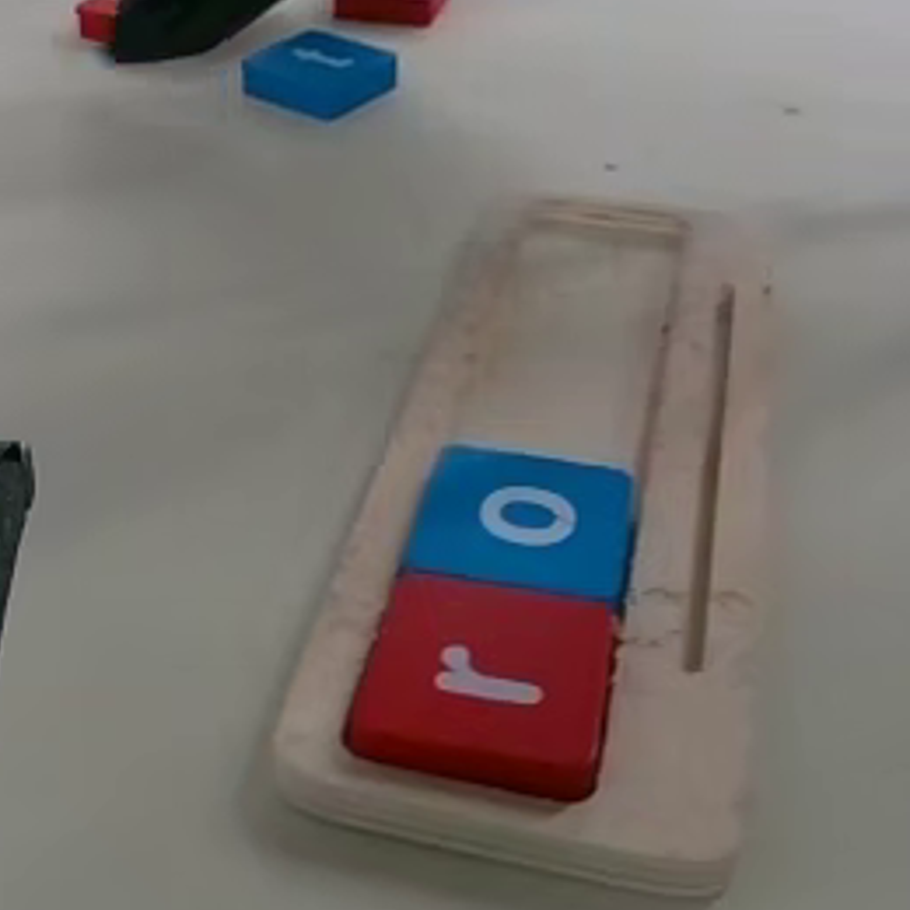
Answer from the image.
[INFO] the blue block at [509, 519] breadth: 3.3 cm.
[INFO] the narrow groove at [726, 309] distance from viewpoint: 28.8 cm.
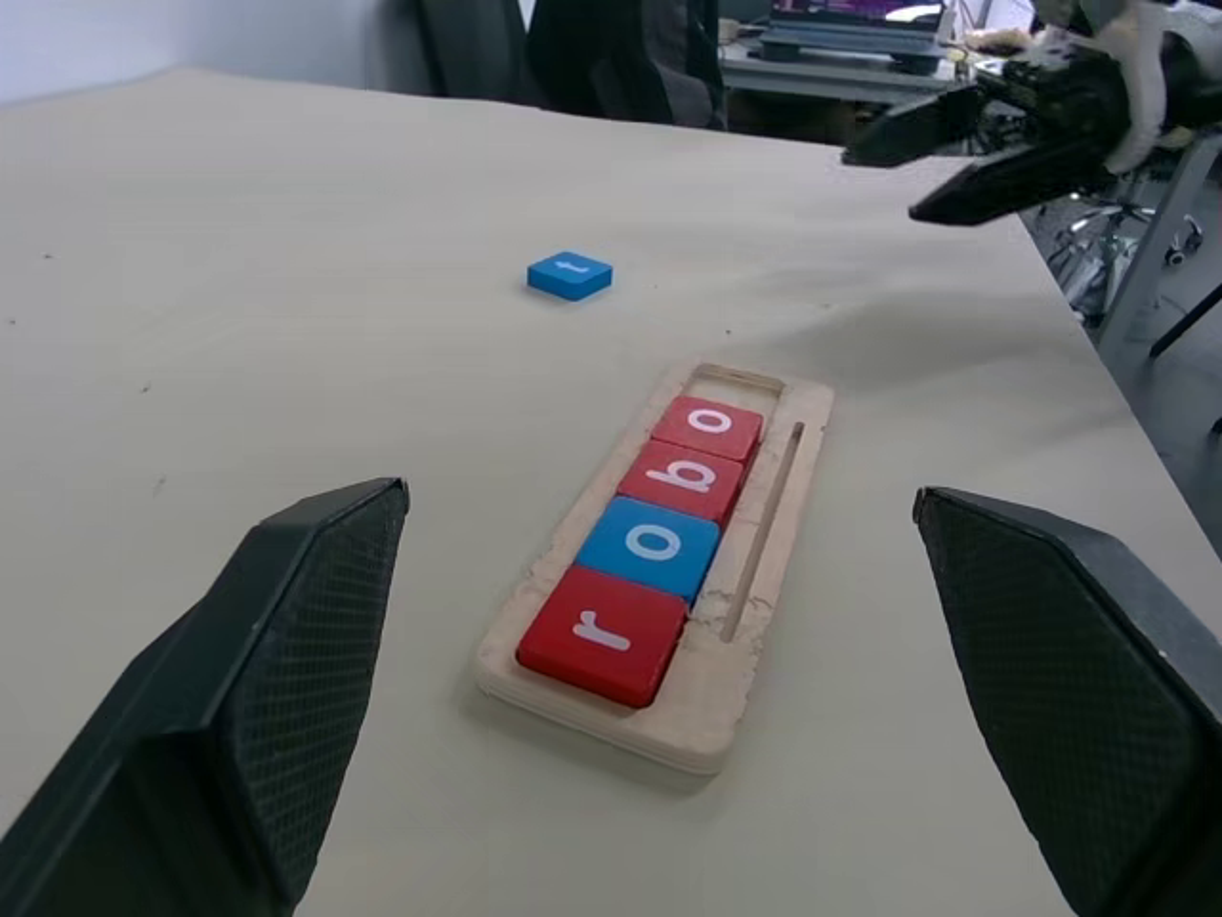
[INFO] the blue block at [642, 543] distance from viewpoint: 21.4 cm.
